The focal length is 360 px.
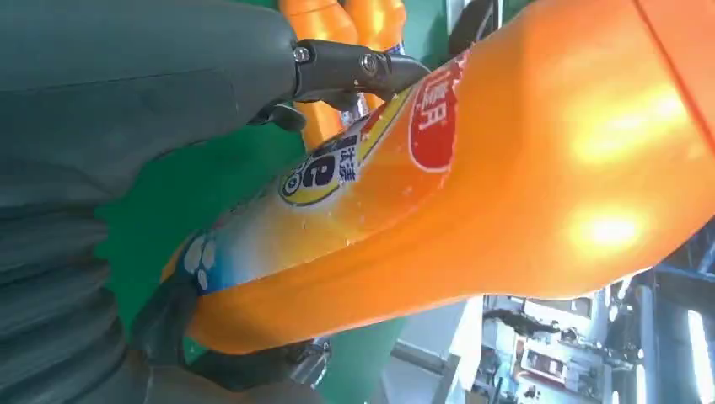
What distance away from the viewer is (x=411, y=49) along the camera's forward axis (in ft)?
1.930

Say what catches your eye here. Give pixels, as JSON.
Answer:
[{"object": "bottle", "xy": [472, 211]}]

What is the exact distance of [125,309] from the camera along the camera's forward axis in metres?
0.260

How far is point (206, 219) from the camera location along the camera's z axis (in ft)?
1.002

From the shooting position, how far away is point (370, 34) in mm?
393
